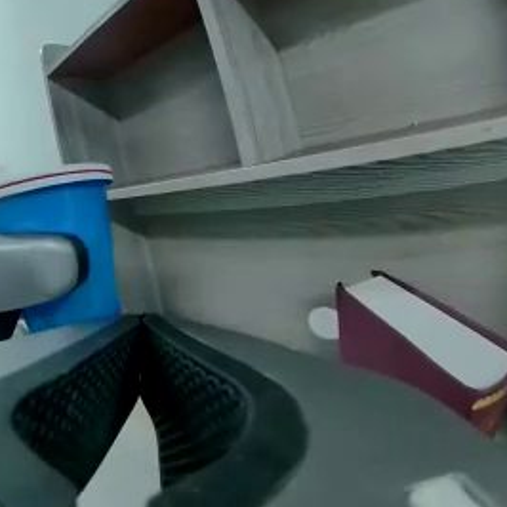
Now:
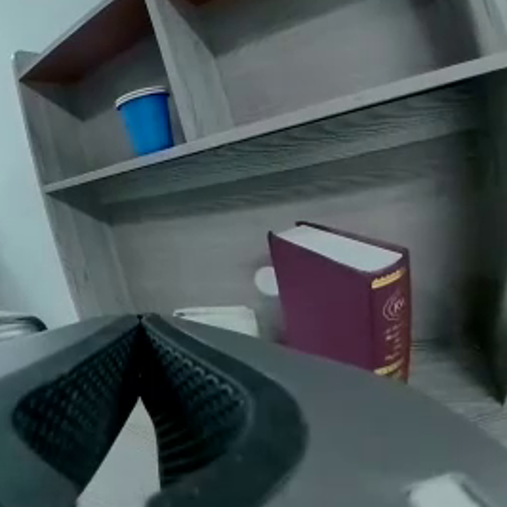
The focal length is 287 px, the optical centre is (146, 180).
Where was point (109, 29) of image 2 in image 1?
[149, 15]
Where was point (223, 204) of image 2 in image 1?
[279, 231]
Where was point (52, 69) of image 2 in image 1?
[84, 63]
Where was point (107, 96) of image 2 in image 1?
[148, 92]
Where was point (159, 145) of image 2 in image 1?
[207, 160]
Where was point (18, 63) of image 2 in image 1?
[46, 58]
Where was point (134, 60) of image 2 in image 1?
[179, 51]
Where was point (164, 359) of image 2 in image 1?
on the gripper
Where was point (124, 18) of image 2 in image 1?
[166, 1]
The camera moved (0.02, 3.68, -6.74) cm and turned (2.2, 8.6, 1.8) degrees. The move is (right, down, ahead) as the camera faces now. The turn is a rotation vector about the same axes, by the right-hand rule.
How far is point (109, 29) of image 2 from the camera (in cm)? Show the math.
Same point in image 1: (149, 15)
Lens distortion: too large to triangulate
Depth by eye ~ 40.4 cm
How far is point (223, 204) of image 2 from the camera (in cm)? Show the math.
Same point in image 1: (279, 231)
Lens distortion: too large to triangulate
Depth by eye ~ 43.6 cm
